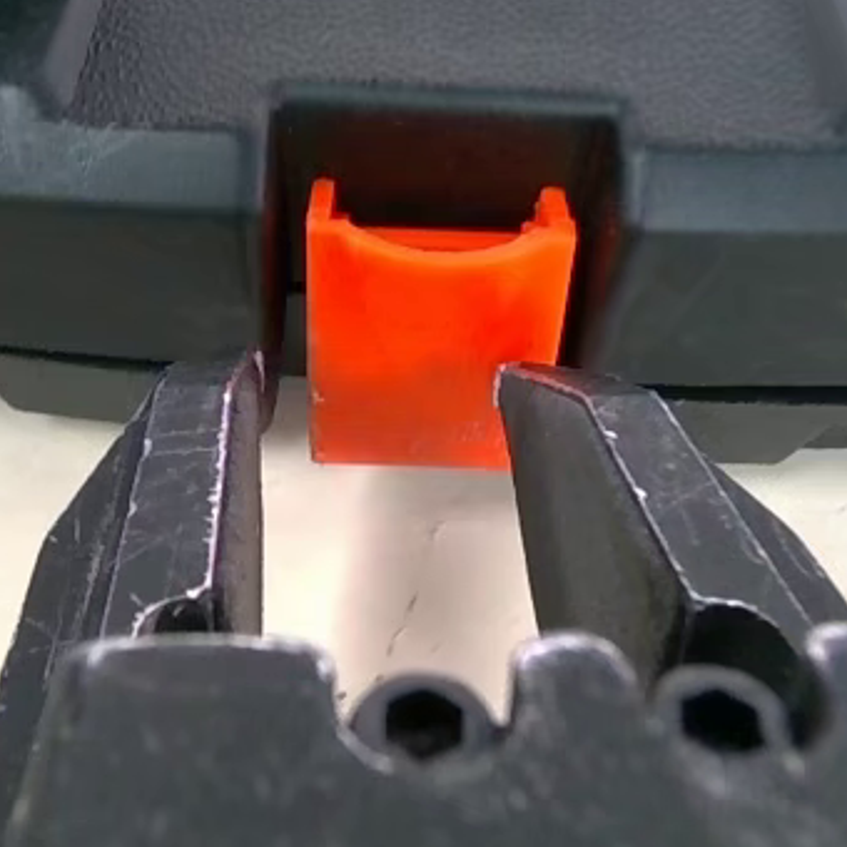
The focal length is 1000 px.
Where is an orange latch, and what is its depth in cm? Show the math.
Pixel: (417, 310)
Edges: (309, 320), (560, 329)
Size in pixels = √((560 - 309)² + (329 - 320)²) = 251 px
Real size ≈ 2.7 cm
Depth = focal length × real size / size in pixels = 1000 × 2.7 / 251 = 10.8 cm
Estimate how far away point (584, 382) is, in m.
0.095
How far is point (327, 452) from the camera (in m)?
0.121
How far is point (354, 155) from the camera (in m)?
0.106
